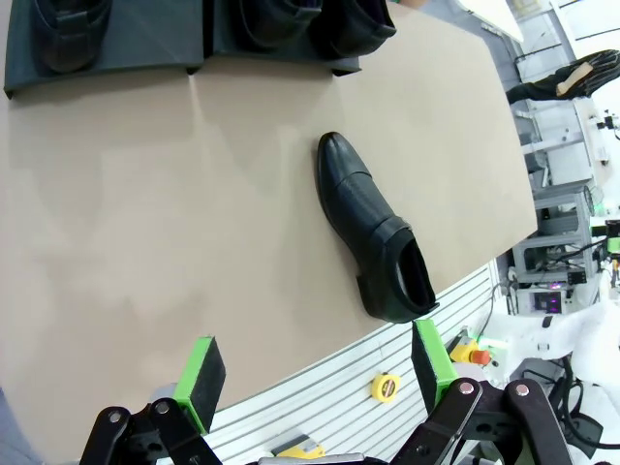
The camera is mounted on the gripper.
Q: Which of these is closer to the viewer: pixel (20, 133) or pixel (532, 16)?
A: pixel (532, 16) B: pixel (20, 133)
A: B
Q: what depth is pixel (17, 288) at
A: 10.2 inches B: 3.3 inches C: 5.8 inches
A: A
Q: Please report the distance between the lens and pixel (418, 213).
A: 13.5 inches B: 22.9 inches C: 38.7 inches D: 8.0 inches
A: B
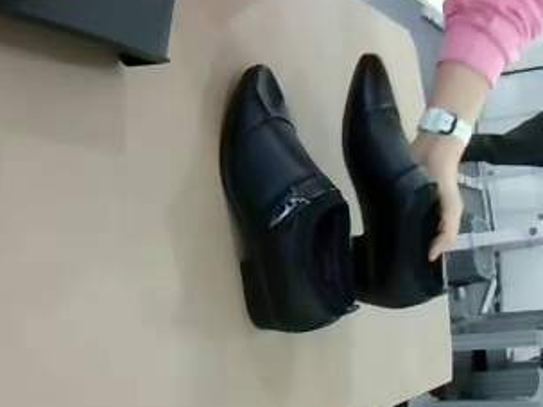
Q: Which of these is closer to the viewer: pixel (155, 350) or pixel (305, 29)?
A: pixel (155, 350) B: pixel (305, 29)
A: A
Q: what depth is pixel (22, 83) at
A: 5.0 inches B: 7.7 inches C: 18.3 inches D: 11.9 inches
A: C
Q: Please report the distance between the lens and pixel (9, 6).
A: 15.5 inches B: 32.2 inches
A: A
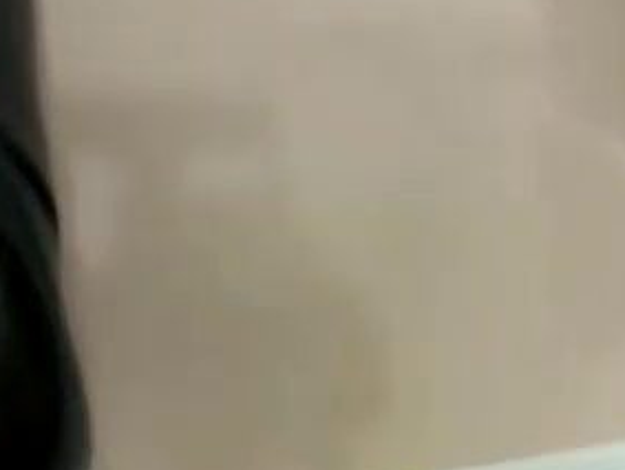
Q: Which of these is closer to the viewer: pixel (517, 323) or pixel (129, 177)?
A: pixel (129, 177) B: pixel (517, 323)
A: A
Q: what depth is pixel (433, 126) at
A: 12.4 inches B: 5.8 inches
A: A
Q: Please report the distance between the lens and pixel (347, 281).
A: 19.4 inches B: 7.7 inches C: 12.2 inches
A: C
